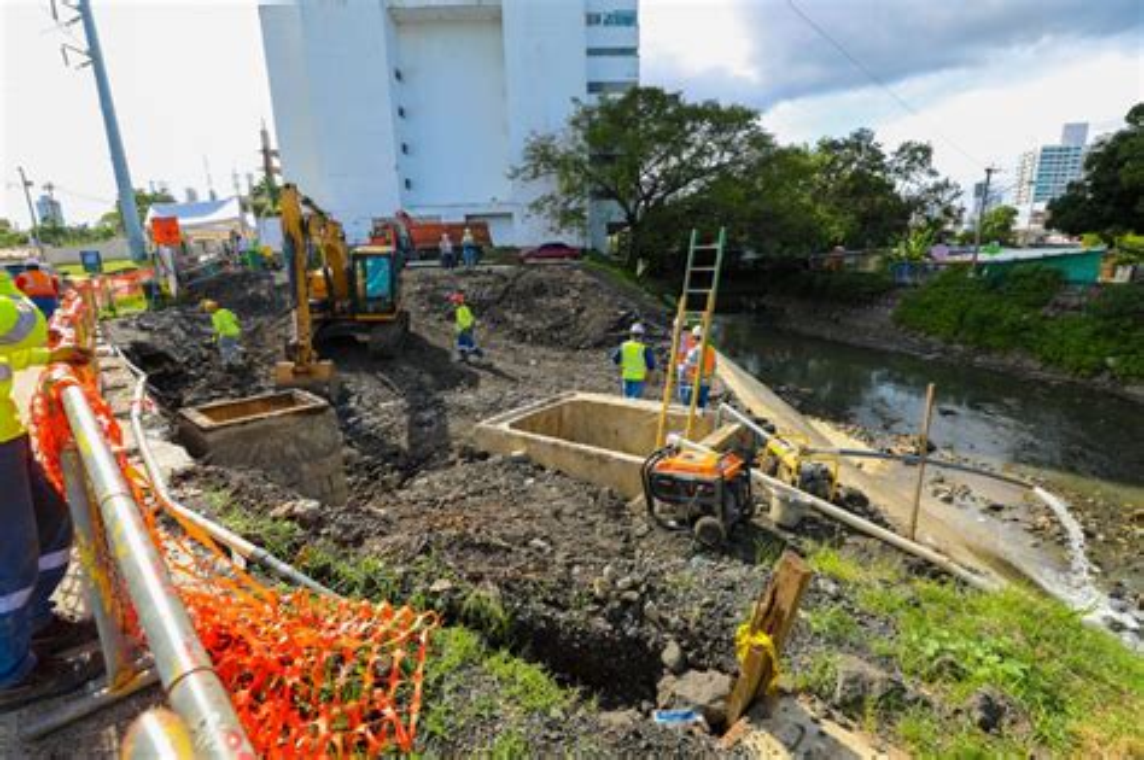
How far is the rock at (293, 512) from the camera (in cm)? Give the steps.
Opposite edges: (273, 507), (322, 518)
Real size ~ 36.9 cm
Size in the image = sqrt((322 - 273)**2 + (518 - 507)**2) = 50 px
Focal length ~ 570 px
Depth = focal length * real size / size in the image = 570 * 36.9 / 50 = 420.7 cm
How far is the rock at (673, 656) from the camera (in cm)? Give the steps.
Opposite edges: (673, 639), (673, 673)
Real size ~ 20.9 cm
Size in the image = 673 - 639 = 34 px
Depth = focal length * real size / size in the image = 570 * 20.9 / 34 = 350.4 cm
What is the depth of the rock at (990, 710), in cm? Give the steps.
Opposite edges: (989, 688), (989, 733)
Real size ~ 24.6 cm
Size in the image = 733 - 688 = 45 px
Depth = focal length * real size / size in the image = 570 * 24.6 / 45 = 311.6 cm
